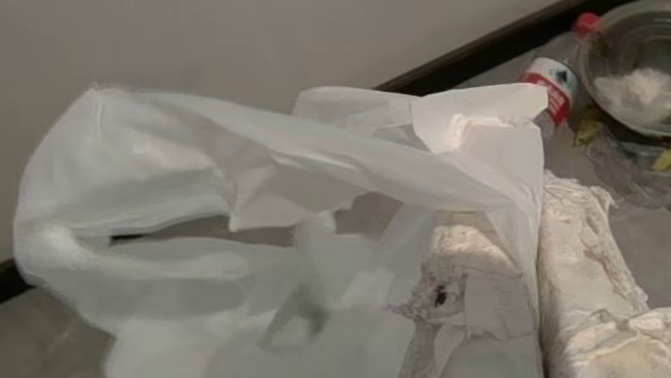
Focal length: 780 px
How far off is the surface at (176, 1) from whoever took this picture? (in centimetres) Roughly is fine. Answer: 68 centimetres.
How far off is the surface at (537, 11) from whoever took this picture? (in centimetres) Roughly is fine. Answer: 87 centimetres.
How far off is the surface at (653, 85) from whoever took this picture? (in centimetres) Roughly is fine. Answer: 76 centimetres.
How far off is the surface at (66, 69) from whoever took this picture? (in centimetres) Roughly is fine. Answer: 70 centimetres.
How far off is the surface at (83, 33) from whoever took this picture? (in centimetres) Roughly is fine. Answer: 68 centimetres.
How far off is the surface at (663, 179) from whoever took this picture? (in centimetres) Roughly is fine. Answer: 77 centimetres.
